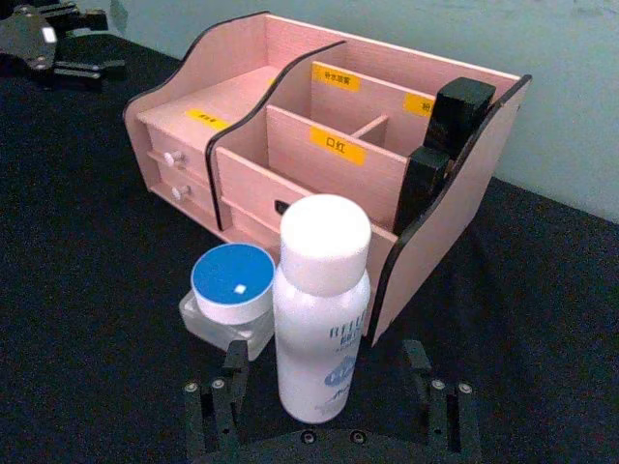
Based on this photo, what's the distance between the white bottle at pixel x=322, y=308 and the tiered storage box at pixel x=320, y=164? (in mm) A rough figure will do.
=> Just about 173 mm.
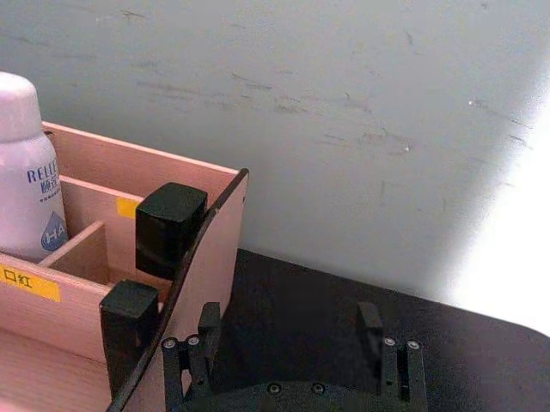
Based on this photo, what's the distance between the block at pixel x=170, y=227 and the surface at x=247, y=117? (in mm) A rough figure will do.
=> Just about 194 mm.
